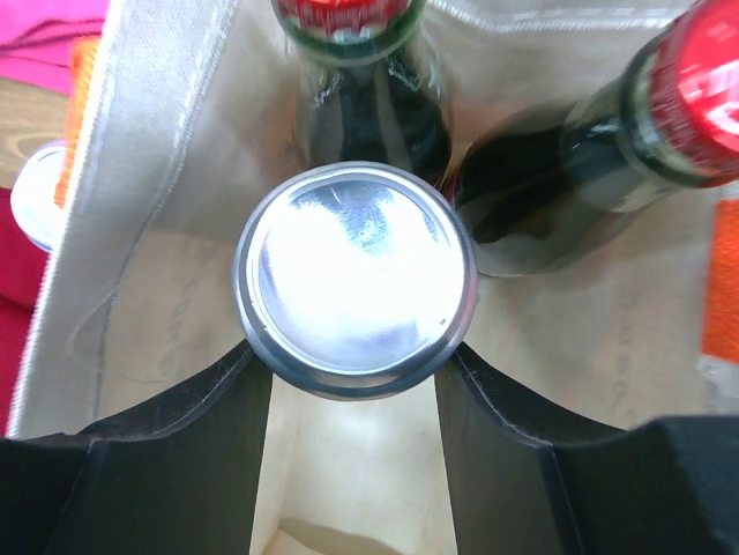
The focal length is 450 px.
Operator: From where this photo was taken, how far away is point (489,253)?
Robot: 6.8 inches
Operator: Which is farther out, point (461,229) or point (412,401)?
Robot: point (412,401)
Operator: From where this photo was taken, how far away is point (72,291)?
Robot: 4.3 inches
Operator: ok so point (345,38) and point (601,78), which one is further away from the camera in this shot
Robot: point (601,78)
